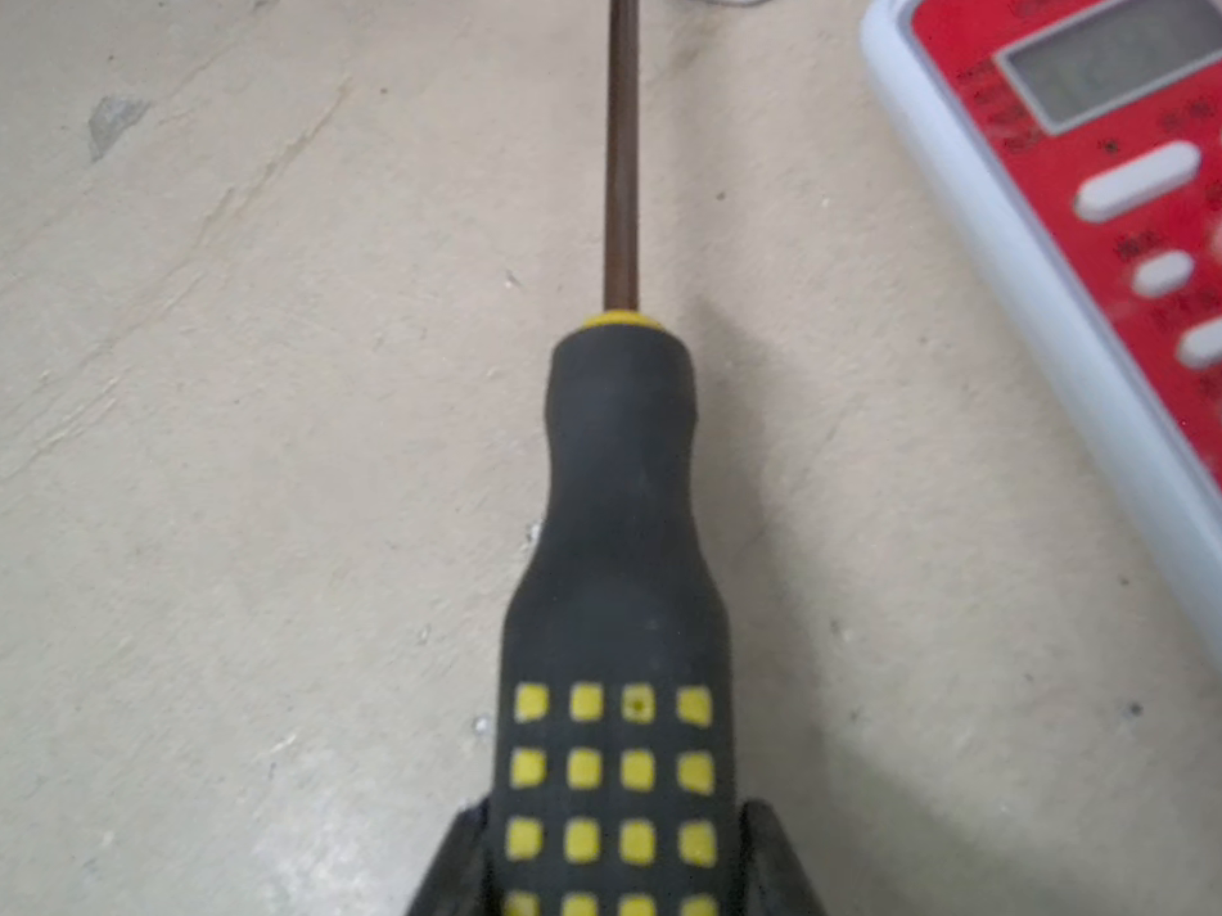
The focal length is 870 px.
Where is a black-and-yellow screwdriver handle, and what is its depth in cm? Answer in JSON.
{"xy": [612, 806], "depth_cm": 7.7}
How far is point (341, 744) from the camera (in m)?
0.12
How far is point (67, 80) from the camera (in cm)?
21.1
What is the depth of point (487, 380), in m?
0.14
